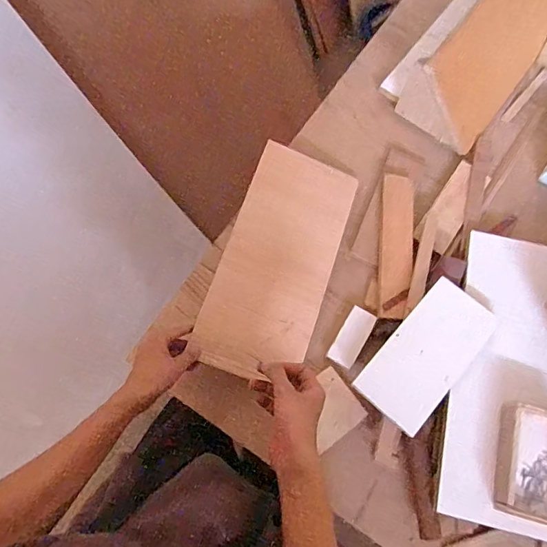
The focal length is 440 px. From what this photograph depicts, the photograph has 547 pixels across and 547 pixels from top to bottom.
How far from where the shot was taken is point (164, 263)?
52.83 inches

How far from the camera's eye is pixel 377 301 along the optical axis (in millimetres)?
720

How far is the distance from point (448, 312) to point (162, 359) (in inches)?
16.93

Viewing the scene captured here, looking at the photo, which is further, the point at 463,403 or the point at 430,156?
the point at 430,156

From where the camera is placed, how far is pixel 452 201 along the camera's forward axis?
77.8 cm

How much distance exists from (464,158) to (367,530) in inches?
25.12

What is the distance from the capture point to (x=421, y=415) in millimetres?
627

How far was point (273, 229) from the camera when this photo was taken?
0.73 meters

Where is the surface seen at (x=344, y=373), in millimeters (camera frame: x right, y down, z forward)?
(110, 155, 685)

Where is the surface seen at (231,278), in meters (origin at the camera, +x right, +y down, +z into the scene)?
(-0.066, 0.008, 0.702)

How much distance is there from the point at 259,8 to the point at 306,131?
0.94m

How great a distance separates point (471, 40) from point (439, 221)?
14.62 inches

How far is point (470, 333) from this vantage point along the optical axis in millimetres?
664

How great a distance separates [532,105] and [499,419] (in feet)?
1.98

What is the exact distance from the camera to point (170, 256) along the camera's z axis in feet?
4.42

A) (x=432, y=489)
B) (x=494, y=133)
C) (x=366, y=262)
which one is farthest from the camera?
(x=494, y=133)

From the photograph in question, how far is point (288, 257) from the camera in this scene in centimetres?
72.3

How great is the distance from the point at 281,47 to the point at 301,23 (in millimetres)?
113

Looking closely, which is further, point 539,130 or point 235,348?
point 539,130

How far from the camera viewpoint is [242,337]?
683mm

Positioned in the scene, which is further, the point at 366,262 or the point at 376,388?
the point at 366,262

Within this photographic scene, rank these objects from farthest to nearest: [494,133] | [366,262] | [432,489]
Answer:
1. [494,133]
2. [366,262]
3. [432,489]

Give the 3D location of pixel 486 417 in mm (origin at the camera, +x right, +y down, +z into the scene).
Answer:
(308, 208, 638)
